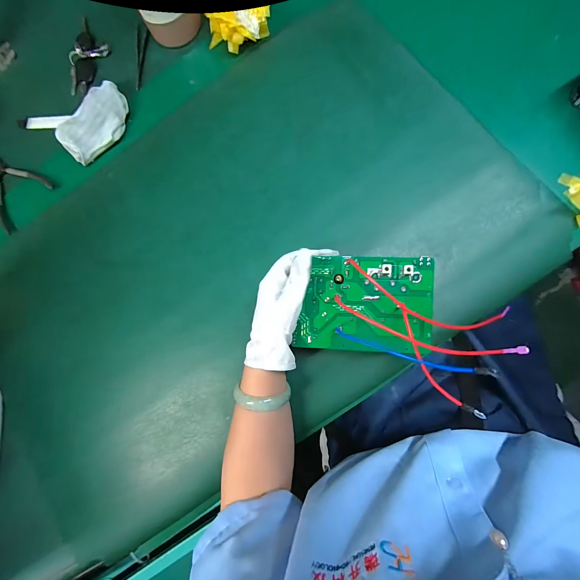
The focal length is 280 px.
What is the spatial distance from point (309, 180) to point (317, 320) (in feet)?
0.69

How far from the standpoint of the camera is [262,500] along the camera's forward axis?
1.030 feet

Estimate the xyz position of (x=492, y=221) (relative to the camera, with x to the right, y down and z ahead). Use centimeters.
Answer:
(27.2, -9.2, 37.9)

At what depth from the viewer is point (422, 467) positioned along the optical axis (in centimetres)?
26.7

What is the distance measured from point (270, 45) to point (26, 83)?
1.458 feet

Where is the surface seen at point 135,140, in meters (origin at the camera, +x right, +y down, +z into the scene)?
(-0.253, -0.247, 0.464)

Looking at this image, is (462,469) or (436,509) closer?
(436,509)

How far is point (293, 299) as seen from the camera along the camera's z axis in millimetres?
309

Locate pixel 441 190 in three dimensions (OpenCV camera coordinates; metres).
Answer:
(0.210, -0.138, 0.391)

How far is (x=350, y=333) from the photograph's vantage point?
330mm

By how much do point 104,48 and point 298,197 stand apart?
444 mm

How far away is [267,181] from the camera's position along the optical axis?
0.42 metres

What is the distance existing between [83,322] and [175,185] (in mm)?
258

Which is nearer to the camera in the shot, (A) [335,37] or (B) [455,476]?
(B) [455,476]

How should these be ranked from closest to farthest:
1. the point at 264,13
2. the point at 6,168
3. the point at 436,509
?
1. the point at 436,509
2. the point at 264,13
3. the point at 6,168

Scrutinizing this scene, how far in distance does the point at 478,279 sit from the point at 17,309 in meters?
0.69

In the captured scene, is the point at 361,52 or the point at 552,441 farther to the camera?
the point at 361,52

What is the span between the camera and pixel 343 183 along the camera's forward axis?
403mm

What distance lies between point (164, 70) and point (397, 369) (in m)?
0.59

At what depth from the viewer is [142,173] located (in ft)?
1.49

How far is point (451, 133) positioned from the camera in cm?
39.7

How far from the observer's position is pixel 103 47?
1.598 feet

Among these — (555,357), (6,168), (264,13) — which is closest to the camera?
(264,13)
